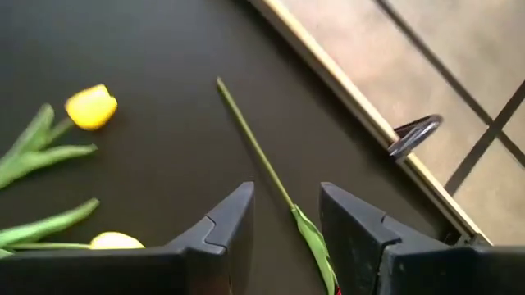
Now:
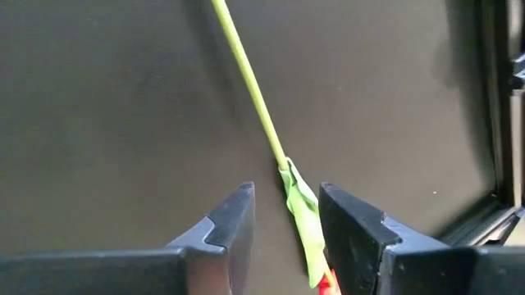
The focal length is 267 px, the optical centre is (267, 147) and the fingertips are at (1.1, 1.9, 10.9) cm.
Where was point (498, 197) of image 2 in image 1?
[454, 240]
